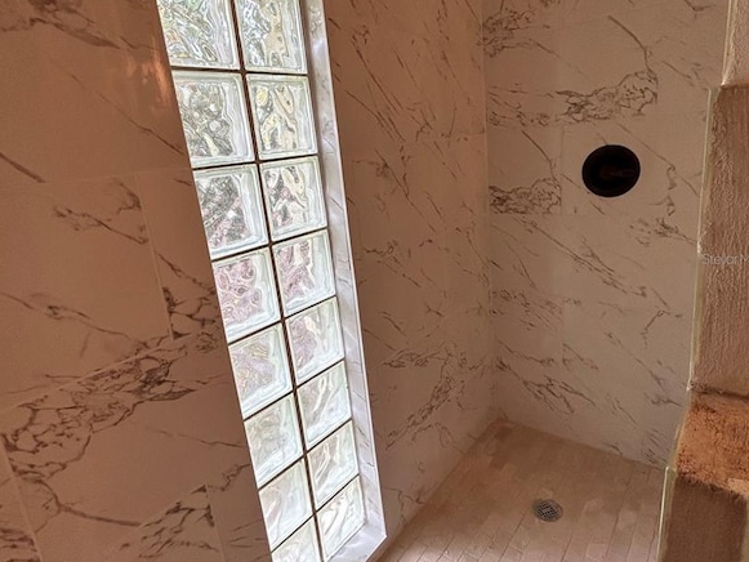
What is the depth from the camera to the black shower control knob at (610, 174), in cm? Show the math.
Edge pixels: (581, 171), (640, 171)
Real size across the line of sight ≈ 22.6 cm
Size in the image = 640 - 581 = 59 px
Focal length ≈ 440 px
Depth = focal length · real size / size in the image = 440 · 22.6 / 59 = 168.5 cm
